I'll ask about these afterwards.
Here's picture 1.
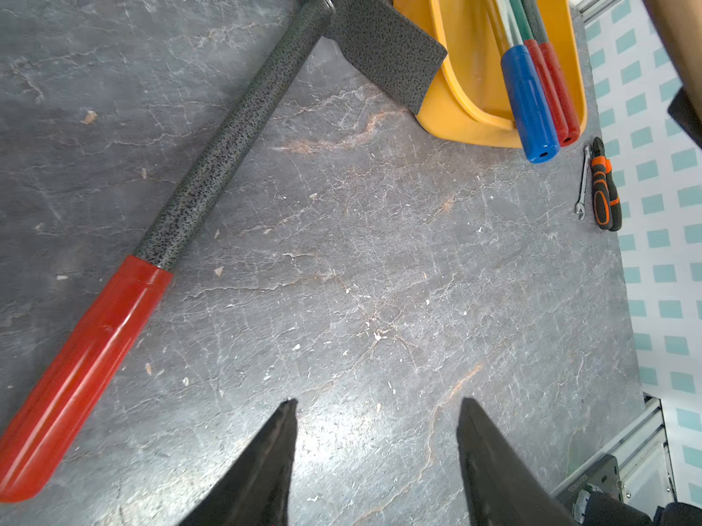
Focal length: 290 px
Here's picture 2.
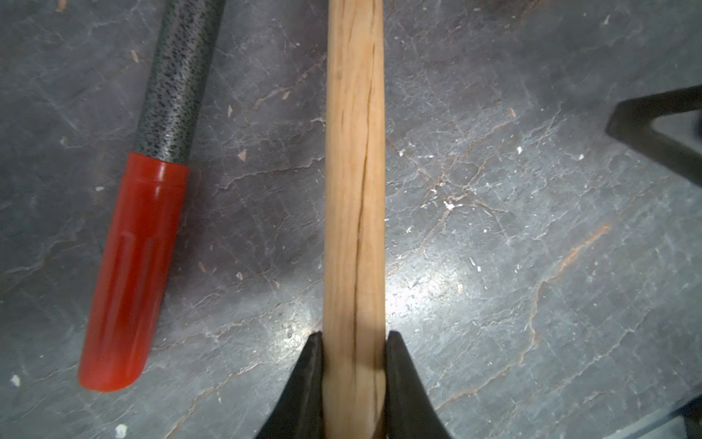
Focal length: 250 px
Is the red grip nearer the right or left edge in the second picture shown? left
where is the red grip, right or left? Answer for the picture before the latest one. left
